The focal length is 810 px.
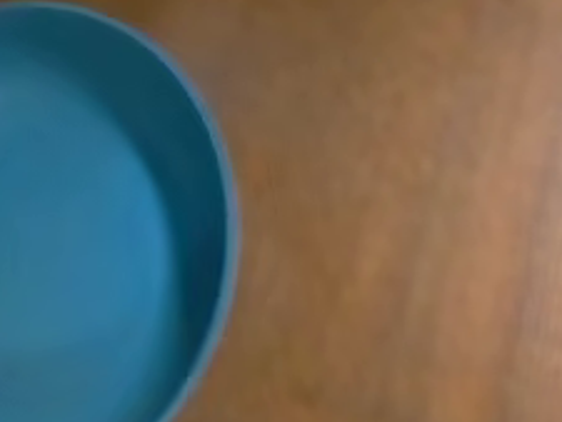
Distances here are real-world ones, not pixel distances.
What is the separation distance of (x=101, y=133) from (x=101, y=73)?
27mm

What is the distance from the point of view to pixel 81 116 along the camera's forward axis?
1.141ft

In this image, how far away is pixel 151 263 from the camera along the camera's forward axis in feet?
1.088

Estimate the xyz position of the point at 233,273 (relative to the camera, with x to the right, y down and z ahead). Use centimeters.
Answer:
(-2.0, 2.5, 32.8)

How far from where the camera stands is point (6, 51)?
1.104ft

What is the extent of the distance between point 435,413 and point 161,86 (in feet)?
0.523

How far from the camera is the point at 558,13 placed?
333 mm

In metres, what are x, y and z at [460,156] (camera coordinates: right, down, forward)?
(0.068, -0.022, 0.325)

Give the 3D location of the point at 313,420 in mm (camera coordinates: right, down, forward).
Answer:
(11, 78, 309)

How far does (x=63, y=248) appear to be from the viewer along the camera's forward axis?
338 millimetres

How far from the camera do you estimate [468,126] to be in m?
0.327

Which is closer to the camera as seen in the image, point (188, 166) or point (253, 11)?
point (188, 166)

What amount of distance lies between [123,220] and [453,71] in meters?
0.148

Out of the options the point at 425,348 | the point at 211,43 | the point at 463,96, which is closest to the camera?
the point at 425,348

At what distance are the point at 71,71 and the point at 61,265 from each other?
0.084 meters

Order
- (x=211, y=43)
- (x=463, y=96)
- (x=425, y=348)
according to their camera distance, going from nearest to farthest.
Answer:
(x=425, y=348), (x=463, y=96), (x=211, y=43)

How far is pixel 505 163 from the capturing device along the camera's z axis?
32.1 cm

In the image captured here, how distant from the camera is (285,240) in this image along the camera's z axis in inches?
12.90

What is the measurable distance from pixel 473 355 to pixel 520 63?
11.6 cm

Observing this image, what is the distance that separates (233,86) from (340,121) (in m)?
0.049

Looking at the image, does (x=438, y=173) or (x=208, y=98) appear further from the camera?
(x=208, y=98)

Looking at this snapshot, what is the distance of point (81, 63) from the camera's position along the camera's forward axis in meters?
0.335

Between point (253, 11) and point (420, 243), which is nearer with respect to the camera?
point (420, 243)
